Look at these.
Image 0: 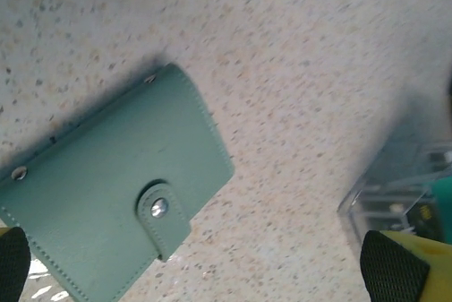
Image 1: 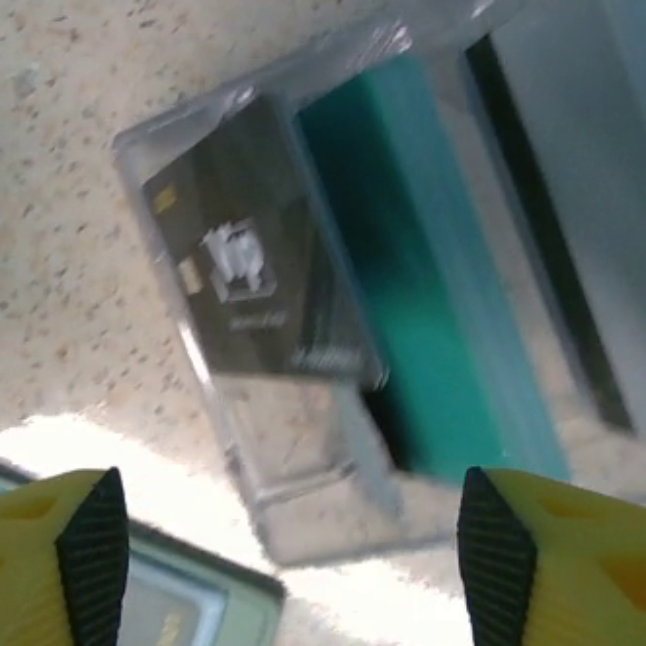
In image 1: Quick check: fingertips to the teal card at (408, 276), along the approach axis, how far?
0.060 m
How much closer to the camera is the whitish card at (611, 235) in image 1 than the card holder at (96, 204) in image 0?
0.021 m
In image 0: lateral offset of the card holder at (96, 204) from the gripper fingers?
0.044 m to the left
